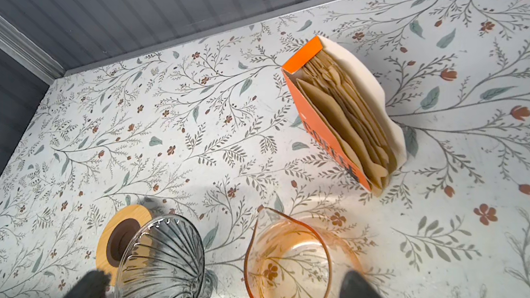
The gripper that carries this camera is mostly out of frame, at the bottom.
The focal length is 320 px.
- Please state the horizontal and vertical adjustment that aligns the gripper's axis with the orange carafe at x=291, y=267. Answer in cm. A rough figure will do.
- right: 8 cm and down: 21 cm
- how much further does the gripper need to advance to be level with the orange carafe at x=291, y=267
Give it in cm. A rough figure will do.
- roughly 17 cm
